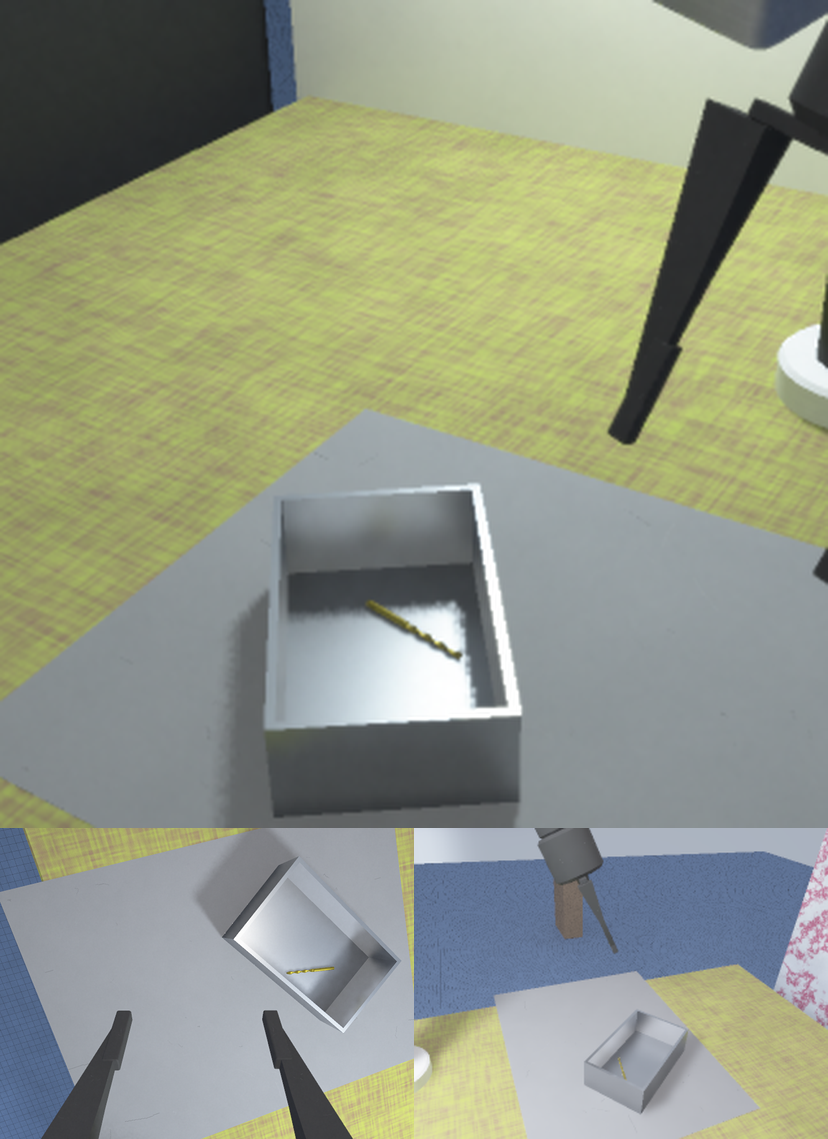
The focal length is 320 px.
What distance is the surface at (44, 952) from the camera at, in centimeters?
Approximately 27.9 centimetres
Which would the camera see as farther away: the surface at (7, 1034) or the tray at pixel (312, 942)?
The surface at (7, 1034)
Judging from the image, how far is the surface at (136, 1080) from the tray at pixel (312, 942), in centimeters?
Approximately 22.7 centimetres
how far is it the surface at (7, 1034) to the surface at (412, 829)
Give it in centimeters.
Approximately 114.0 centimetres
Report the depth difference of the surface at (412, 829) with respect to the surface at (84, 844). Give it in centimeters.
Approximately 5.6 centimetres
